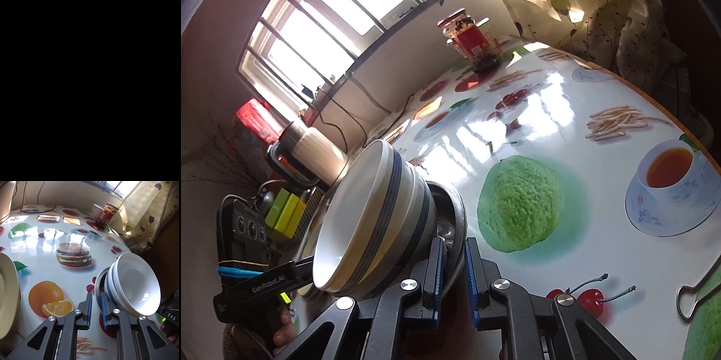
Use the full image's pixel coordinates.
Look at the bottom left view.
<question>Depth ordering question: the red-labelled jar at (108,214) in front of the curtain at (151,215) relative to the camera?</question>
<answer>Yep</answer>
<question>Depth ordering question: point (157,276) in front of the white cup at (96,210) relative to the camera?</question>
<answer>Nope</answer>
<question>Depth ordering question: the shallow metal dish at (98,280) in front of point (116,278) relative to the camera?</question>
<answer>Nope</answer>
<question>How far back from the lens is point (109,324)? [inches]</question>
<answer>It's roughly 2.4 inches from the lens.</answer>
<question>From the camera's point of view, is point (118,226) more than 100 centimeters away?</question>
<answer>Nope</answer>
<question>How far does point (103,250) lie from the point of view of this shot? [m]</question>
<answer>0.273 meters from the camera.</answer>
